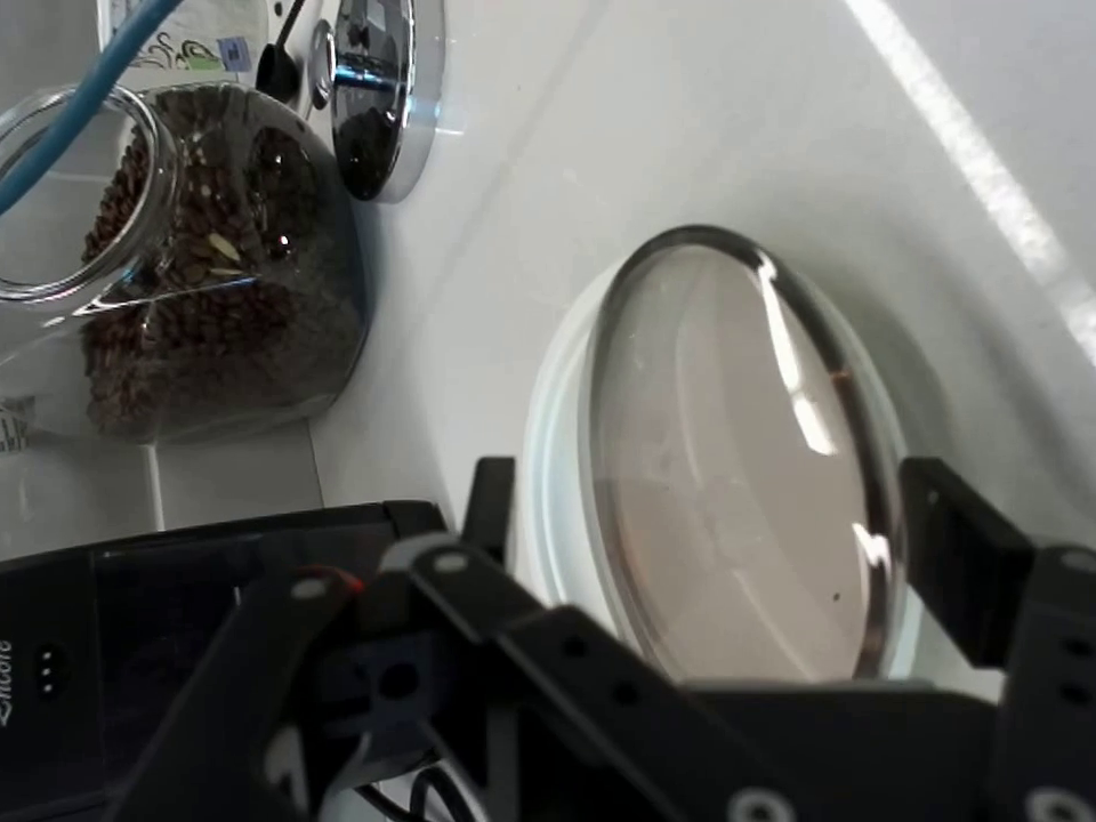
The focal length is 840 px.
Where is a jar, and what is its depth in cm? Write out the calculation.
Pixel: (178, 332)
Endpoints: (128, 91), (187, 435)
Span in pixels = sqrt((187 - 128)^2 + (435 - 91)^2) = 349 px
Actual span: about 19.5 cm
Distance from the camera = focal length * actual span / span in pixels = 840 * 19.5 / 349 = 46.9 cm
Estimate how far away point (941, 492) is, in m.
0.15
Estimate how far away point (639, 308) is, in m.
0.22
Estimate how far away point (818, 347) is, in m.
0.17
